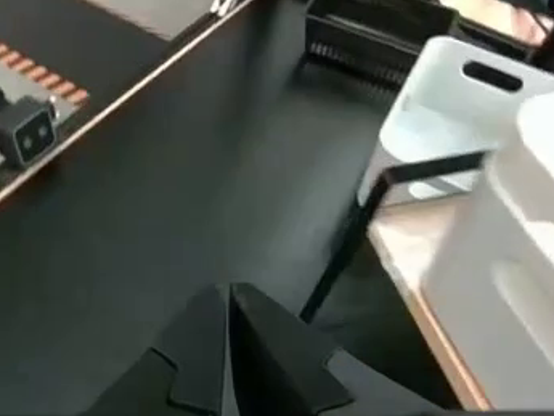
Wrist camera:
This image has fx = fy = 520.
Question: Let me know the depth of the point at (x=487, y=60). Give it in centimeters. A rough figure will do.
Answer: 55cm

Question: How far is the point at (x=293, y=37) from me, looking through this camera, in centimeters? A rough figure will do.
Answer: 66cm

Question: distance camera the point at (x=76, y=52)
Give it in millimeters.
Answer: 1814mm

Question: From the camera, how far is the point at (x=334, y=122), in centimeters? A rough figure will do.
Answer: 57cm

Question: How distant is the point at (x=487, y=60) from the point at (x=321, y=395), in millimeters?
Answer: 552mm

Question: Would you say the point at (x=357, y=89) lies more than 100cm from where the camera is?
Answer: No

